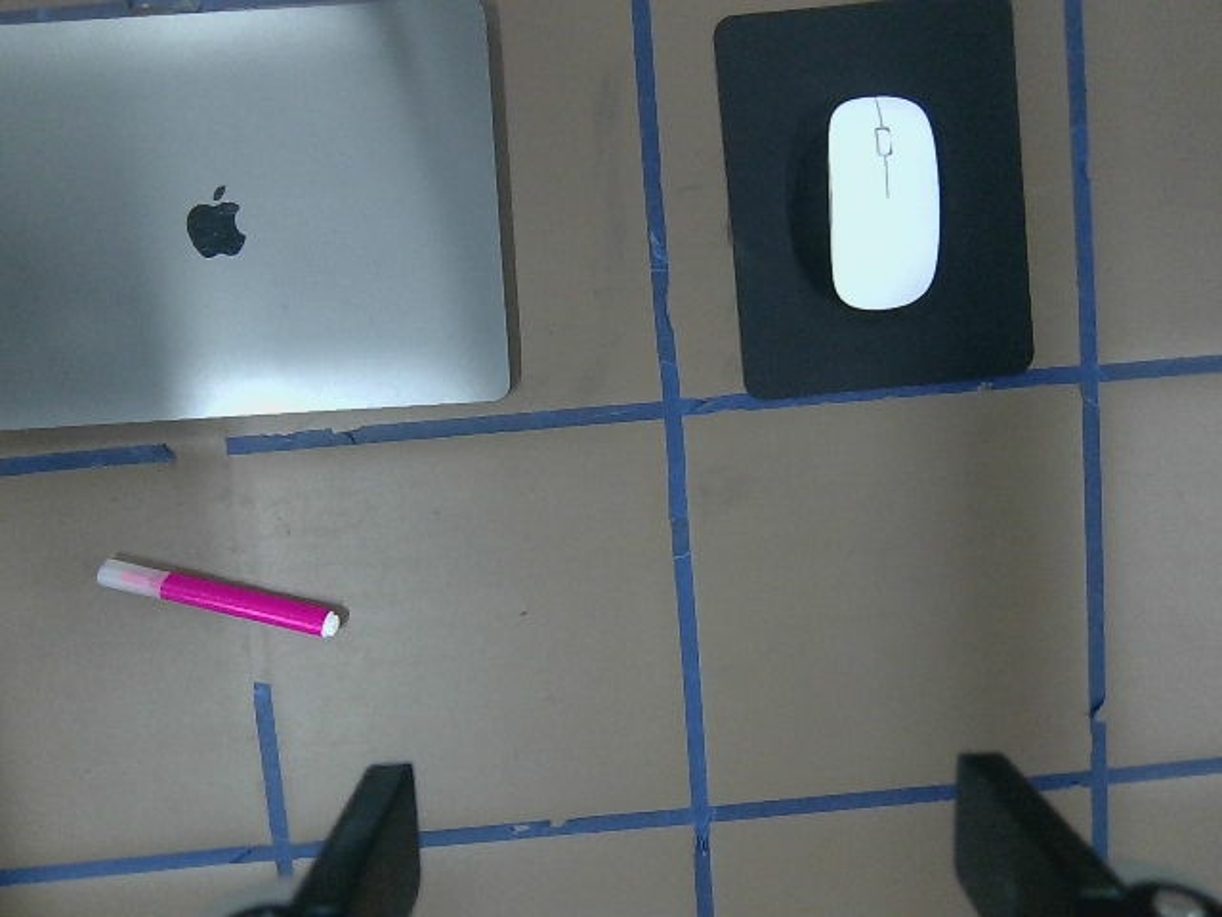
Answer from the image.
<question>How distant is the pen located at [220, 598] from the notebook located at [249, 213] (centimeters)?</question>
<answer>Close to 21.2 centimetres.</answer>
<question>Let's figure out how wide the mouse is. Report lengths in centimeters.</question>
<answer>Roughly 5.9 centimetres.</answer>
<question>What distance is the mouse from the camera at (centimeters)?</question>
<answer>I'd say 46.9 centimetres.</answer>
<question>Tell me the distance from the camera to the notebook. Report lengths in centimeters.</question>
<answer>Depth: 47.9 centimetres.</answer>
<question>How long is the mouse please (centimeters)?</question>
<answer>11.1 centimetres end to end.</answer>
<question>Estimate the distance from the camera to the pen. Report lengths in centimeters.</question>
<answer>About 49.4 centimetres from the camera.</answer>
